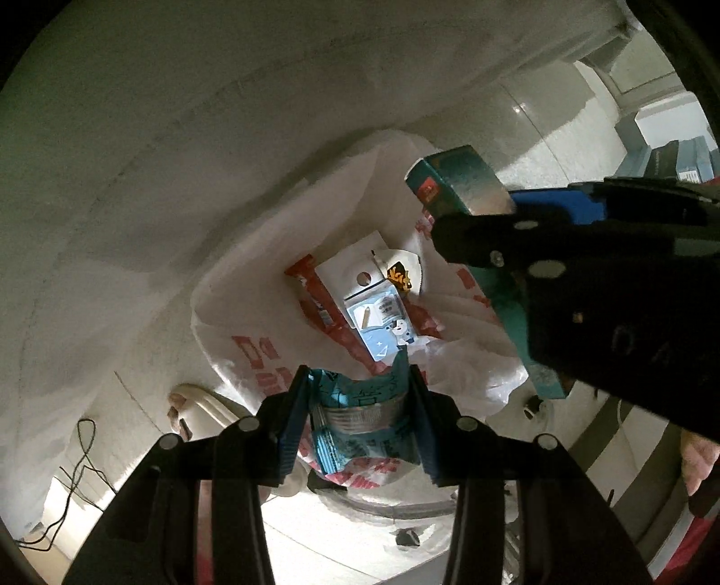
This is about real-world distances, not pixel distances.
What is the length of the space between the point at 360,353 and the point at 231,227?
0.253m

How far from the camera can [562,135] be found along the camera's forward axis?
0.435 metres

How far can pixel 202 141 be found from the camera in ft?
0.223

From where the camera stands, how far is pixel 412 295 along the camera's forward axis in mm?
359

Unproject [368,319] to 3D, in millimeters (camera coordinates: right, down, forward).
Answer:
(13, 21, 336)

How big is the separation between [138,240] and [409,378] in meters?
0.125

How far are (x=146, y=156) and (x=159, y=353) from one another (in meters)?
0.437

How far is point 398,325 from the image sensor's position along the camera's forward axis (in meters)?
0.340

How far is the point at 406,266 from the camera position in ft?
1.153

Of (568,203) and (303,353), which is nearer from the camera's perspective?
(568,203)

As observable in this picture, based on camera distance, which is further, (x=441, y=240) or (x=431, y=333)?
(x=431, y=333)

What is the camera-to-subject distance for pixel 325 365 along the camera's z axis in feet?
1.051

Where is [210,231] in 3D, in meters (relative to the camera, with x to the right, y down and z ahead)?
(-0.088, -0.042, 0.144)

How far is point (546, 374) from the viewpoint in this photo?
0.316 ft

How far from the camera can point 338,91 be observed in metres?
0.092

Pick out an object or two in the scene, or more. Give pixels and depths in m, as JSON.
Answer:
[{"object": "pale floor", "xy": [551, 109], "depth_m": 0.427}, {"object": "white plastic bag", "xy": [252, 315], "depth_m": 0.238}, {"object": "red wrapper", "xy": [321, 306], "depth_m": 0.364}, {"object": "box", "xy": [454, 184], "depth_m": 0.095}, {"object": "crumpled teal snack wrapper", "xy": [360, 418], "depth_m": 0.093}, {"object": "blue-and-white card package", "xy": [382, 319], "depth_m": 0.337}]

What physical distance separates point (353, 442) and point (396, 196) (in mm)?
218

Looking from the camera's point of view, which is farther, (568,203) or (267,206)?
(267,206)
